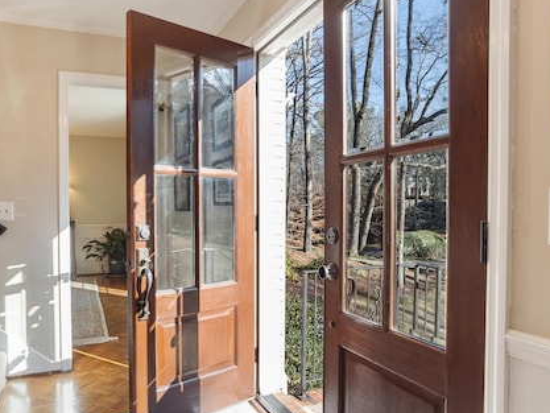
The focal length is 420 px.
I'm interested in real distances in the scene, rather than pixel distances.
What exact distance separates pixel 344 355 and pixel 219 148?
4.23ft

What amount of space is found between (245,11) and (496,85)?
196 centimetres

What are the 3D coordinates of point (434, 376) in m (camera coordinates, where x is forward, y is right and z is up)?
(1.27, 0.48, -0.51)

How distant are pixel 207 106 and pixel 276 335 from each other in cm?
145

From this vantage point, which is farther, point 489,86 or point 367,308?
point 367,308

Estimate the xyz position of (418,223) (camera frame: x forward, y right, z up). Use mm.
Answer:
(1380, 462, -58)

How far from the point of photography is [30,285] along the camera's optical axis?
9.32 ft

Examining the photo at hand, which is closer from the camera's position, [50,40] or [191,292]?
[191,292]

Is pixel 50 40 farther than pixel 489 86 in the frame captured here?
Yes

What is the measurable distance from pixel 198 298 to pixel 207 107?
3.45 ft

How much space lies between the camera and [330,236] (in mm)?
1741

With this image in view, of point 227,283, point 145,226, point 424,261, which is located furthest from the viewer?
point 227,283

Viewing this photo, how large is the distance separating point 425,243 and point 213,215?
128 cm

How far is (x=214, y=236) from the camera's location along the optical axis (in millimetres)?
2336

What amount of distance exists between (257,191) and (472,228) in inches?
59.4

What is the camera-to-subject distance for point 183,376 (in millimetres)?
2145

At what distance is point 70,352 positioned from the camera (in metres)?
2.94

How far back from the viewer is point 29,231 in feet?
9.32

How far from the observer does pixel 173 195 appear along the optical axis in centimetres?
218

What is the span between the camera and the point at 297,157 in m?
4.71

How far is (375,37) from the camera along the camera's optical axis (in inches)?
61.5

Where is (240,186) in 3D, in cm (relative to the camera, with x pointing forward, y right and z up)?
(239, -20, 11)

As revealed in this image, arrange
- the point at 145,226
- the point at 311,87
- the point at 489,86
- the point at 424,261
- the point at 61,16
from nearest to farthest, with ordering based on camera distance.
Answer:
the point at 489,86
the point at 424,261
the point at 145,226
the point at 61,16
the point at 311,87
